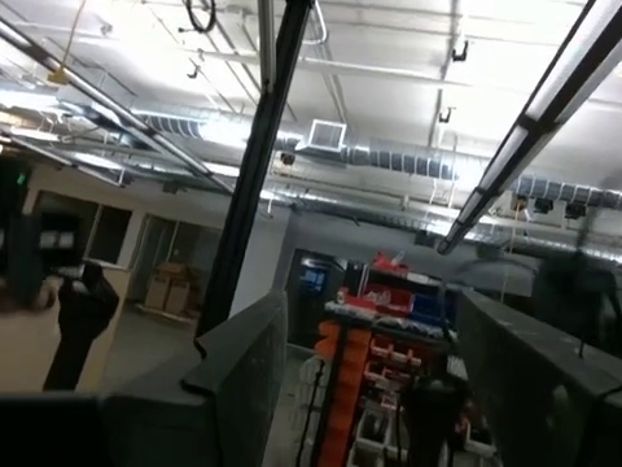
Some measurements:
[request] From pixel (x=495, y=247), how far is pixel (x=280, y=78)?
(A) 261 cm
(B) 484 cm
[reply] B
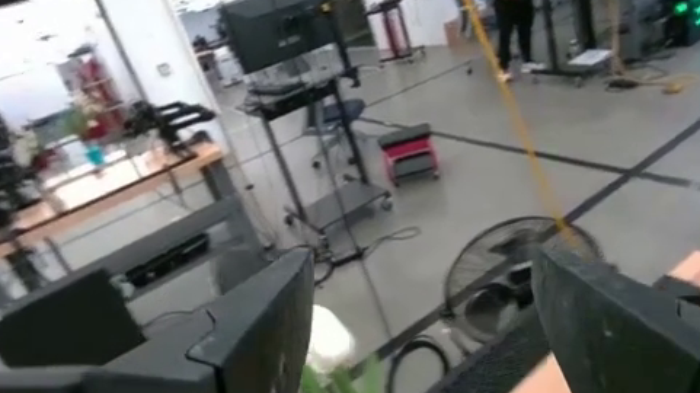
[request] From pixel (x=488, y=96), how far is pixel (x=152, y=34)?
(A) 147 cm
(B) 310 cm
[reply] B
